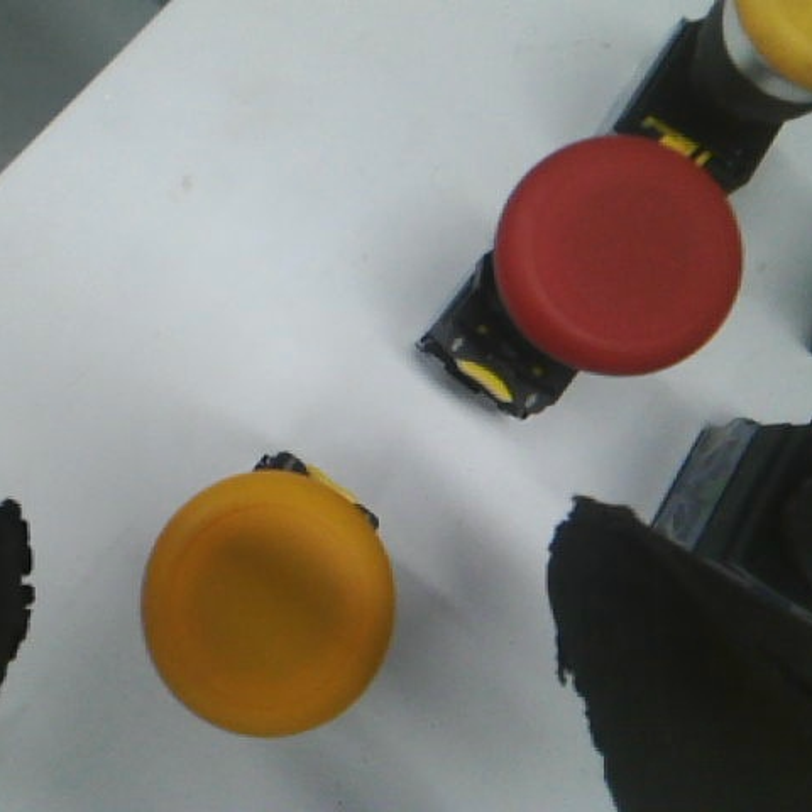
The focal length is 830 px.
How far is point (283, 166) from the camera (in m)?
0.210
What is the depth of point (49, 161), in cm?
20.9
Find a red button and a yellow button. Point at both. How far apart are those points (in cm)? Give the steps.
Red button: pixel (618, 237), depth ≈ 13.1 cm
Yellow button: pixel (268, 591), depth ≈ 12.3 cm
Gap in the image plane ≈ 7.7 cm
Depth gap = 13.1 − 12.3 = 0.8 cm
Total distance = √(gap in the image plane² + depth gap²) = √(7.7² + 0.8²) = 7.7 cm
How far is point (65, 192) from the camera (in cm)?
20.8
